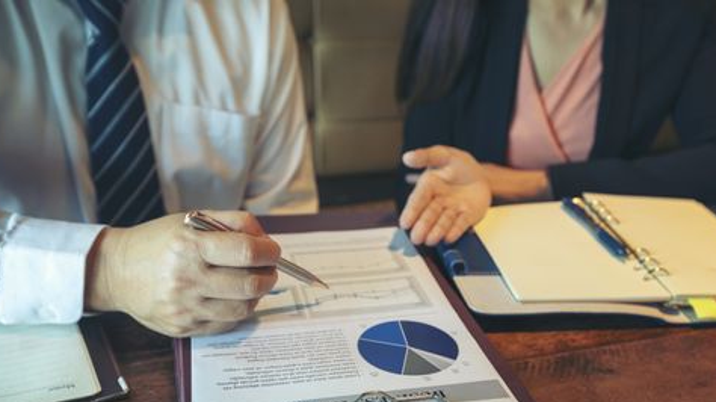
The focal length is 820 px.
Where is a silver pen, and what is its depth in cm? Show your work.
Position in the image: (281, 265)
Opposite edges: (188, 213), (328, 287)
Span in pixels = √((328 - 188)² + (287 - 213)²) = 158 px
True span ≈ 11.2 cm
Depth = focal length × true span / span in pixels = 820 × 11.2 / 158 = 58.1 cm
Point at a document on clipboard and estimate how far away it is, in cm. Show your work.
Position in the image: (342, 358)
Opposite edges: (179, 392), (481, 331)
Span in pixels = √((481 - 179)² + (392 - 331)²) = 308 px
True span ≈ 21.0 cm
Depth = focal length × true span / span in pixels = 820 × 21.0 / 308 = 55.9 cm
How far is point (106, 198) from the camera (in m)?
0.804
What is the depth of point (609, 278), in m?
0.671
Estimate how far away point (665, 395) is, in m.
0.581
